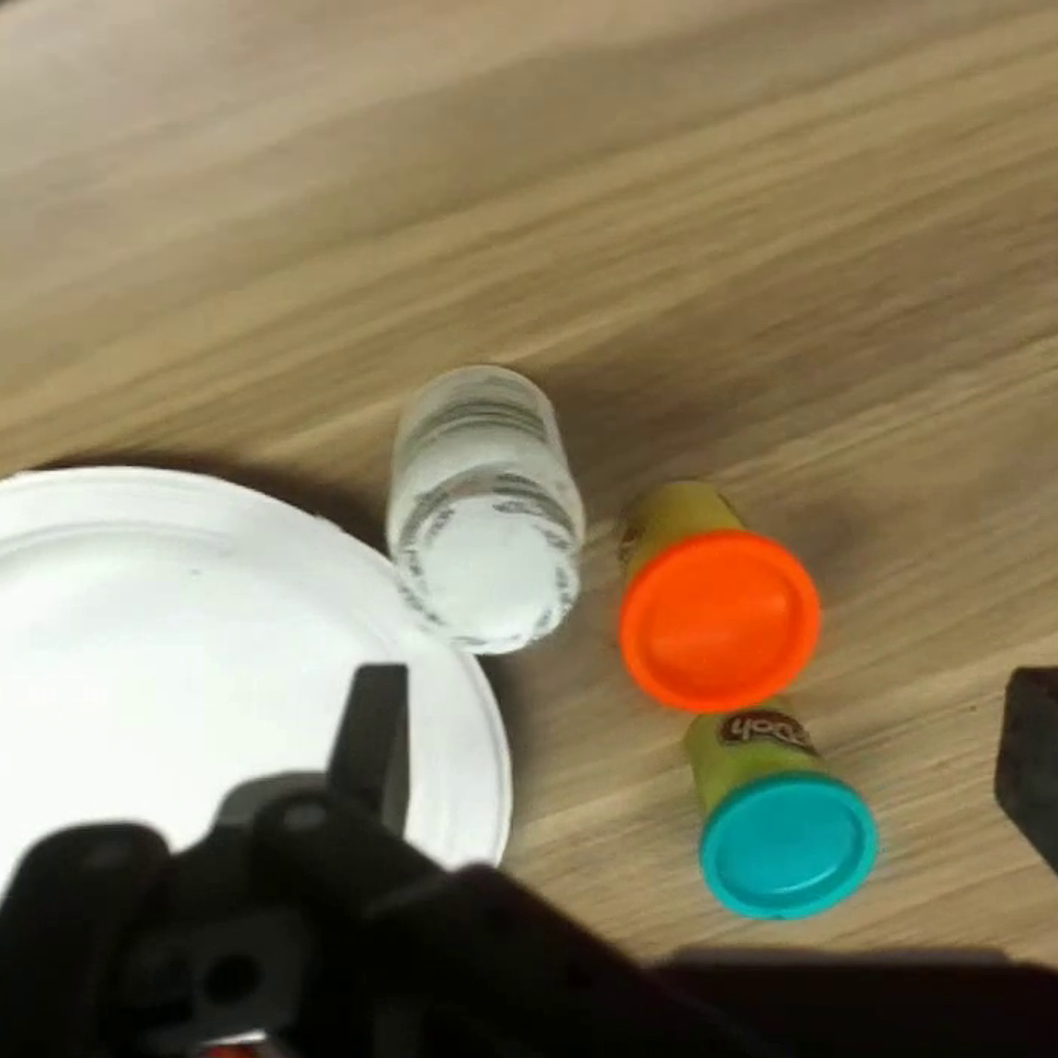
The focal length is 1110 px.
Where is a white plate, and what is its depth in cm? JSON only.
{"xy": [74, 656], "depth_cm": 33.4}
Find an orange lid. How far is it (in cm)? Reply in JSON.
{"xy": [719, 600], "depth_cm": 28.2}
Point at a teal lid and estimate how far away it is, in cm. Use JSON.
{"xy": [787, 849], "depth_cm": 32.2}
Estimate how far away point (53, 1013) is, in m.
0.086
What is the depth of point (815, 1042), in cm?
8.5
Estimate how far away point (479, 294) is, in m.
0.296
